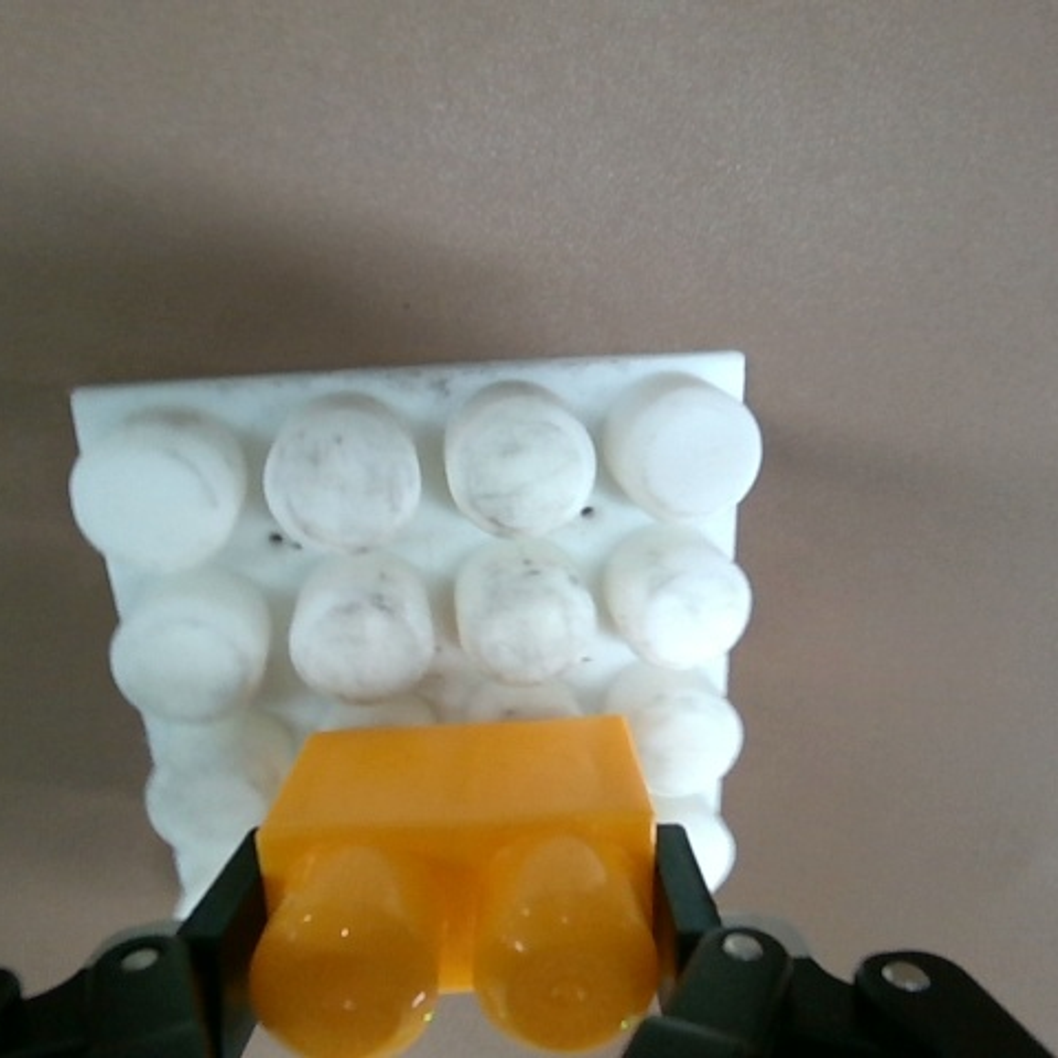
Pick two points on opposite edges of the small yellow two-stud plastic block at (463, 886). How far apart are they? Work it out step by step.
Physical size ~ 5.9 cm
Opposite edges: (266, 893), (652, 881)
Size in the image = sqrt((652 - 266)**2 + (893 - 881)**2) = 386 px
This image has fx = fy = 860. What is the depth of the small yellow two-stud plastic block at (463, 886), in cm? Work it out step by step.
Depth = focal length * physical size / size in the image = 860 * 5.9 / 386 = 13.1 cm
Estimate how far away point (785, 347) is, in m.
0.179
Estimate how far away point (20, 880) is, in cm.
19.4
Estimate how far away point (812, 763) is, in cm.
22.0
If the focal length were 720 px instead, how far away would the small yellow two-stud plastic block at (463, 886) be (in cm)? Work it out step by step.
Depth = focal length * physical size / size in the image = 720 * 5.9 / 386 = 11.0 cm
